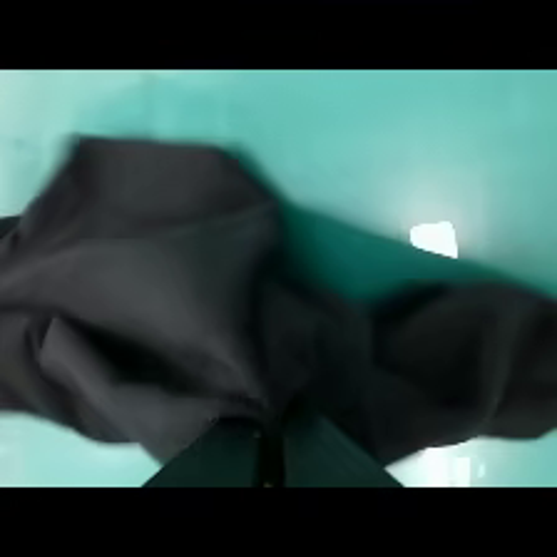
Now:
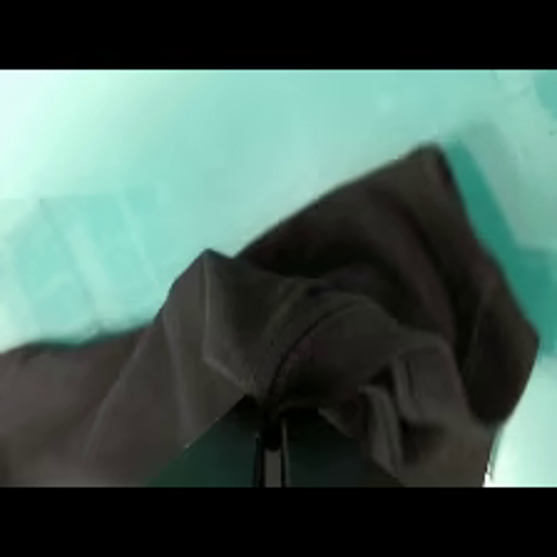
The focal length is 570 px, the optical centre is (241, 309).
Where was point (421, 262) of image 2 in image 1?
out of view
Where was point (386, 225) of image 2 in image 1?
out of view
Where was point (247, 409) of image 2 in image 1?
on the gripper
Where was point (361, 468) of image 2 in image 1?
on the gripper
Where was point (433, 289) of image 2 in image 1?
out of view
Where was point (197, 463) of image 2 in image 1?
on the gripper
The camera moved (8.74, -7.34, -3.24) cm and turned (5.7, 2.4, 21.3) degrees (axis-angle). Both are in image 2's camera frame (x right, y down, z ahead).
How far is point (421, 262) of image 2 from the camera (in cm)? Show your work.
Match in image 1: out of view, so can't triangulate
Estimated depth ~ 22.0 cm
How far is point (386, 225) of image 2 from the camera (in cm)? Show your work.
Match in image 1: out of view, so can't triangulate
Estimated depth ~ 22.3 cm
